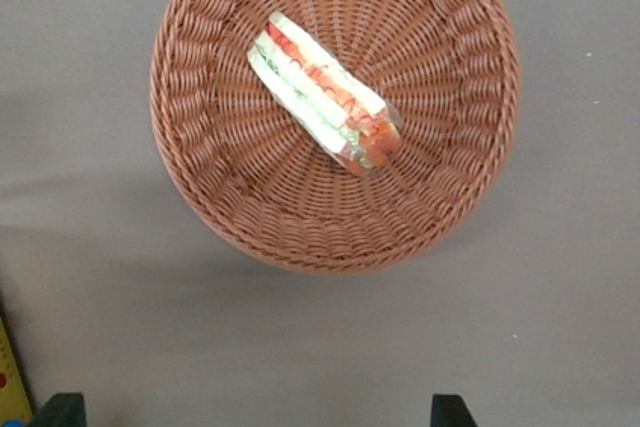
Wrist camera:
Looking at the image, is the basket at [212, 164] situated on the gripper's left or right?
left

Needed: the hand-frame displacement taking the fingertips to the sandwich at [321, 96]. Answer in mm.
right: 24 / up: 93 / forward: 269

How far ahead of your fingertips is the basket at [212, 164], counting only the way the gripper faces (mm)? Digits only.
355

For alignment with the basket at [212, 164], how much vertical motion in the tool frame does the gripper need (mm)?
up: 38

